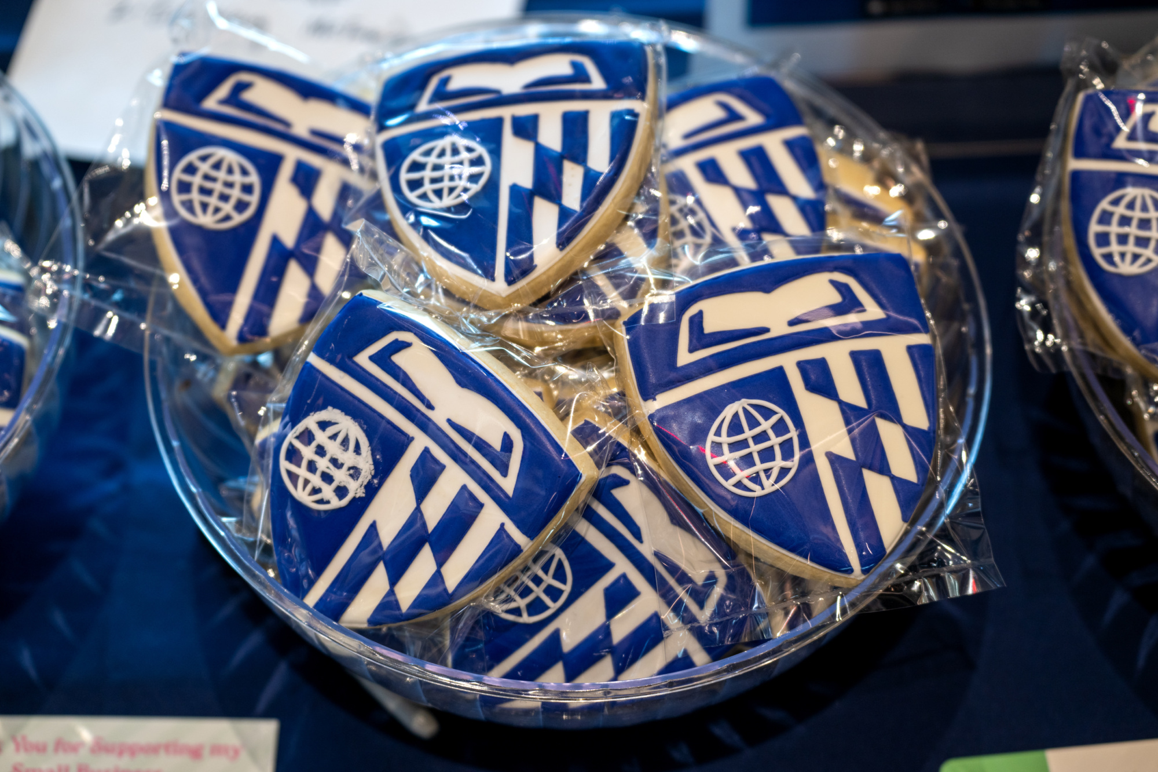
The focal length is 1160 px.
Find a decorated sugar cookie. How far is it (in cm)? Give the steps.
Pixel: (411, 468)
Opposite edges: (360, 626), (455, 334)
Apparent size = sqrt((455 - 360)**2 + (626 - 334)**2) = 307 px
Real size ~ 8.1 cm
Distance = focal length * real size / apparent size = 1160 * 8.1 / 307 = 30.6 cm
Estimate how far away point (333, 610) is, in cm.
30.3
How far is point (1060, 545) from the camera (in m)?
0.359
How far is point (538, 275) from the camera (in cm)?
31.9
